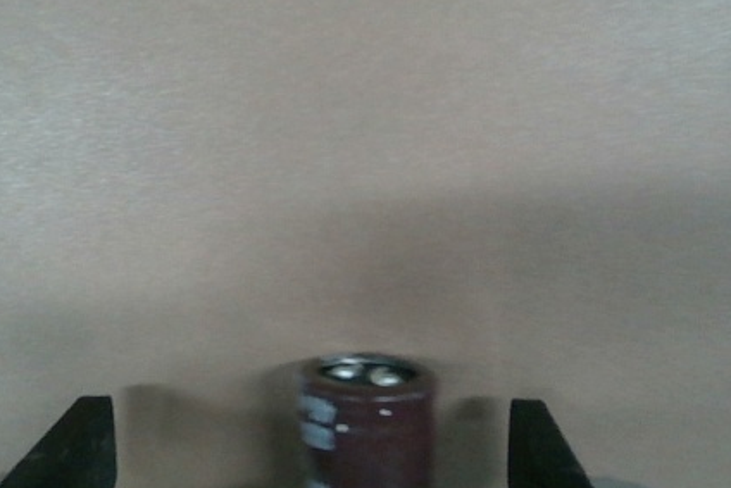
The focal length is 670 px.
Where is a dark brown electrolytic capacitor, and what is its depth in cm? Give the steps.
Location: (366, 404)
Edge pixels: (307, 471), (431, 471)
Size in the image = 431 - 307 = 124 px
True size ≈ 2.5 cm
Depth = focal length * true size / size in the image = 670 * 2.5 / 124 = 13.5 cm
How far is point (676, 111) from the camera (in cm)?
15.4
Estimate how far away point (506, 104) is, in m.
0.155
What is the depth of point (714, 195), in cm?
15.4
